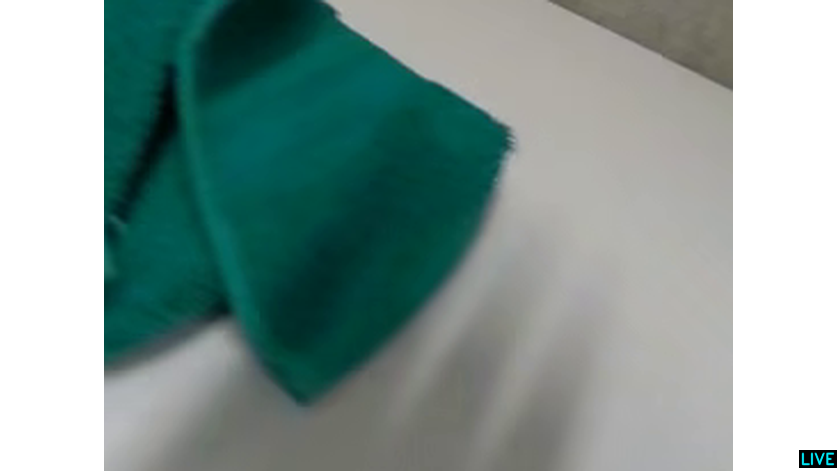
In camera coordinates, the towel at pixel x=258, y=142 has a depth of 27 centimetres.
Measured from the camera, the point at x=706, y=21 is 59 centimetres away.
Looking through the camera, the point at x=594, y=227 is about 37 centimetres away.
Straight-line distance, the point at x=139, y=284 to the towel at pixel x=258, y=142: 6 centimetres.
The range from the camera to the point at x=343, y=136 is 28 centimetres.
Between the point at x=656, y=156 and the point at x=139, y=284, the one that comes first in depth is the point at x=139, y=284.
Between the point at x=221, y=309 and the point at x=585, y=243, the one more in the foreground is the point at x=221, y=309.
